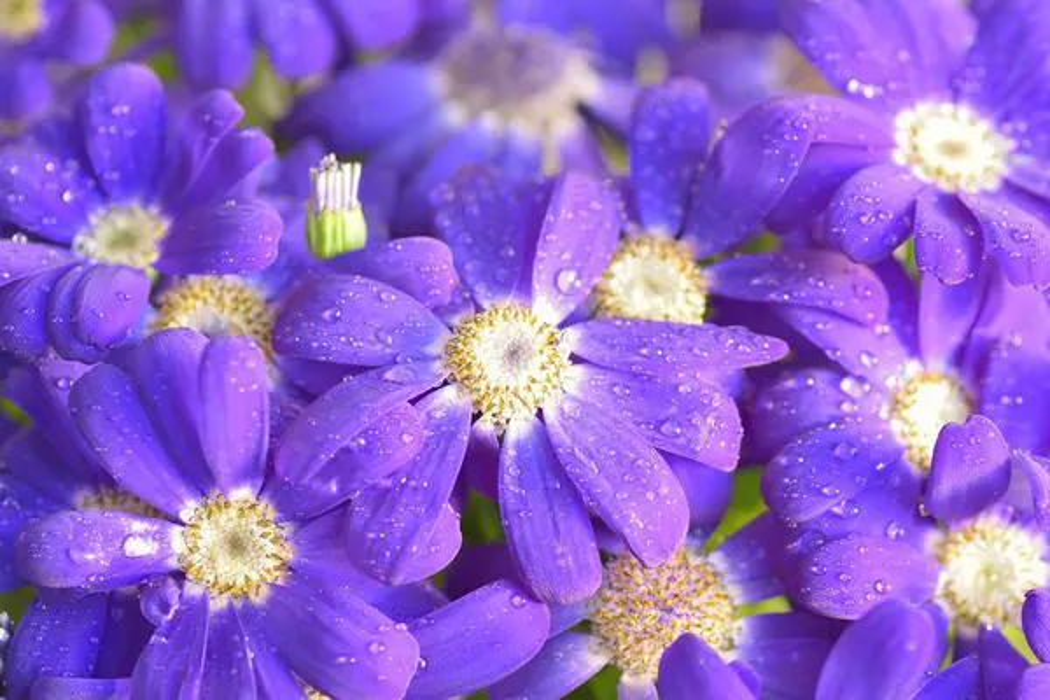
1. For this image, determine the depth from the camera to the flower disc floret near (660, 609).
8.4 in or so.
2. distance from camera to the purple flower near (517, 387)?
I'd say 8.4 in.
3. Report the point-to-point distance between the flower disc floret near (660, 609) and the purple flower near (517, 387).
Straight line: 1.0 in.
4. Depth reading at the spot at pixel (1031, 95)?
It's roughly 9.3 in from the lens.
